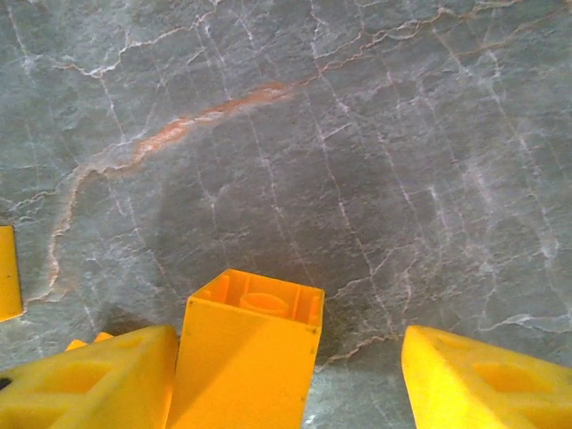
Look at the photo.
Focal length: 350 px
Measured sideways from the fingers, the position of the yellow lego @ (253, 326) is 0.01 meters left.
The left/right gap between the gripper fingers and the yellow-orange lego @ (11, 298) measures 0.10 meters left.
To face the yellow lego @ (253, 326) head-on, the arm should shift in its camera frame up.
